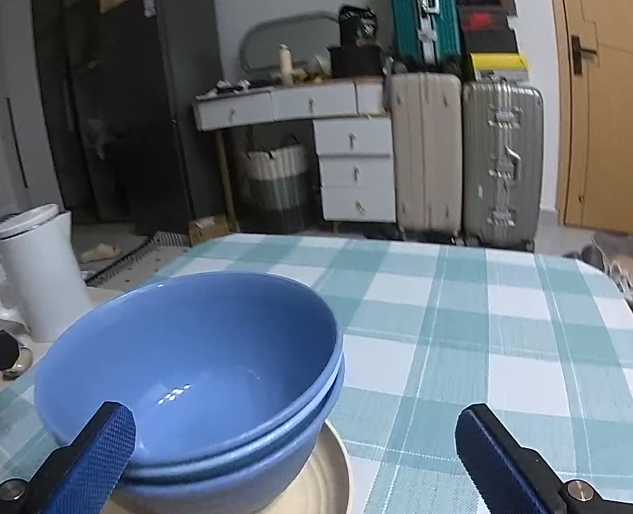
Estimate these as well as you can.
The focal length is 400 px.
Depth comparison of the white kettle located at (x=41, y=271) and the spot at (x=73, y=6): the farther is the spot at (x=73, y=6).
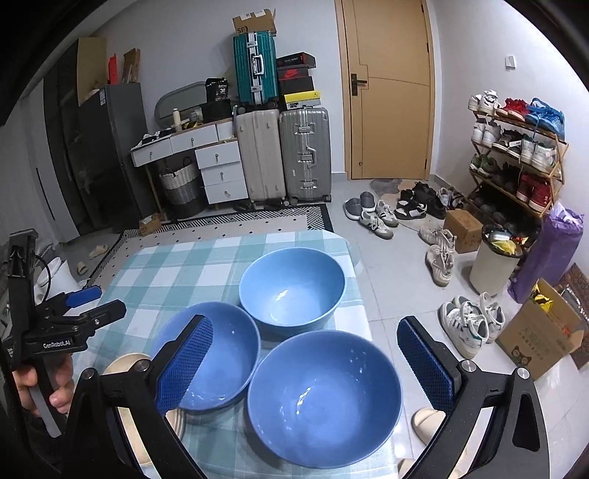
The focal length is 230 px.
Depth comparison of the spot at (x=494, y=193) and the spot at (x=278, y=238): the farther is the spot at (x=494, y=193).
